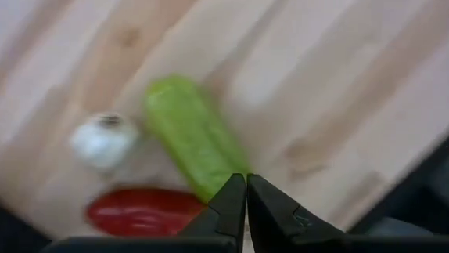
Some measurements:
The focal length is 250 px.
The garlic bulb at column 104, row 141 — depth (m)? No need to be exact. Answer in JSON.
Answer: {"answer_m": 0.17}
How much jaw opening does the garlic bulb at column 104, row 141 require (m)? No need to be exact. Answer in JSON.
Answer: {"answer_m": 0.04}
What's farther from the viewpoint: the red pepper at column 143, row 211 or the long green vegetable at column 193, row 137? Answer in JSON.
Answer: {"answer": "red pepper"}
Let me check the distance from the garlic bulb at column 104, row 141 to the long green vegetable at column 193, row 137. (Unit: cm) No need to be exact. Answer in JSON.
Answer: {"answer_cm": 6}
